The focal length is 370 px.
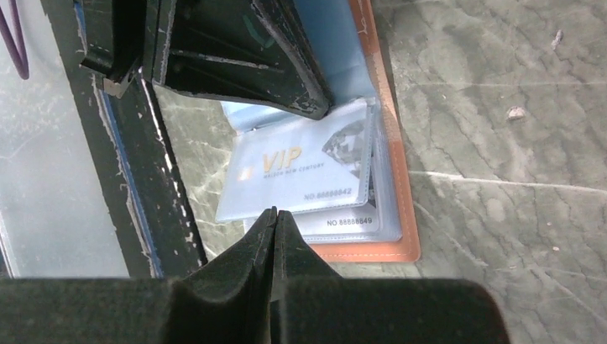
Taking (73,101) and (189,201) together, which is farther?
(73,101)

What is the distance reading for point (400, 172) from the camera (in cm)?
17.8

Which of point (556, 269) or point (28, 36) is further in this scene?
point (28, 36)

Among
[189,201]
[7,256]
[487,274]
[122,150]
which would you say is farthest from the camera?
[7,256]

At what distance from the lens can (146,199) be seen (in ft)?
1.035

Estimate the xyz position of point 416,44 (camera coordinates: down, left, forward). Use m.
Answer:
(-0.057, -0.051, 0.165)

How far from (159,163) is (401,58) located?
0.688ft

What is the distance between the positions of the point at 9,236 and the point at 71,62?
1.334 feet

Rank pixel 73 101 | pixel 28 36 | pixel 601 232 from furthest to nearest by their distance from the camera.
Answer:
pixel 28 36 → pixel 73 101 → pixel 601 232

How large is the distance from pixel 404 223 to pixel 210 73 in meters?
0.117

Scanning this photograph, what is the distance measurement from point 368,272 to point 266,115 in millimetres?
104

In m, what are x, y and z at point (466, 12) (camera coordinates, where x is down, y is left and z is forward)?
(-0.066, -0.067, 0.152)

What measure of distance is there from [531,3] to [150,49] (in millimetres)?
146

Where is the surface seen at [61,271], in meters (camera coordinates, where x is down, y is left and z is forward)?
(0.130, 0.317, 0.462)

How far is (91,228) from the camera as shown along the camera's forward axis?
1.255 ft

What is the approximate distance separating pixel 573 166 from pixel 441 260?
0.067m

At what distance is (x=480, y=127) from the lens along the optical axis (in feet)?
0.513

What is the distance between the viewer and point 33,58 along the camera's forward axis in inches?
15.63

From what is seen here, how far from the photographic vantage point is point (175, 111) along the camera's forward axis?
27.1 centimetres

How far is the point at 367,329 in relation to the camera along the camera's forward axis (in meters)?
0.030

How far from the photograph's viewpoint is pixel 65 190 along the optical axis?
0.407 m

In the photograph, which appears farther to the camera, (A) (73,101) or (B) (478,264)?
(A) (73,101)

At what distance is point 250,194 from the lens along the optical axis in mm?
198
